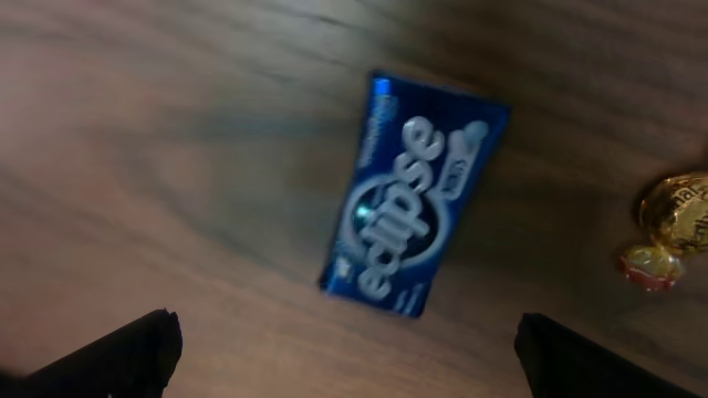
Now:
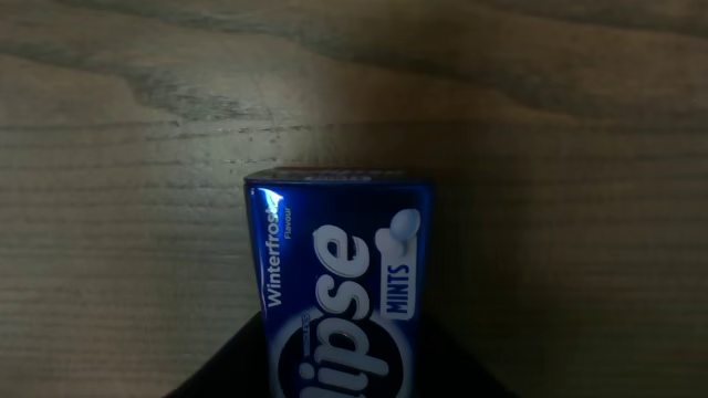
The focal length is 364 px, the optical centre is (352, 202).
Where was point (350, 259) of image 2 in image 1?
moved
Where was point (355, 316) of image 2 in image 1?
moved
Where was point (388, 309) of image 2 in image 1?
moved
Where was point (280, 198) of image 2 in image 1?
moved
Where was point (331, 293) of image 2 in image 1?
moved
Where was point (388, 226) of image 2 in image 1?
moved
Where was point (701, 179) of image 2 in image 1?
out of view
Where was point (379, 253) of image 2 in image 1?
moved
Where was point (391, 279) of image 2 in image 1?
moved
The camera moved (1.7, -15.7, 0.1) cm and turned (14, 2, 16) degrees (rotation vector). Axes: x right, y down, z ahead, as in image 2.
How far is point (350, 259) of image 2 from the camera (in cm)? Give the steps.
Same point in image 1: it moved, so can't triangulate
Estimated depth ≈ 6.8 cm
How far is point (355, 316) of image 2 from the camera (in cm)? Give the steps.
Same point in image 1: it moved, so can't triangulate
Estimated depth ≈ 6.9 cm
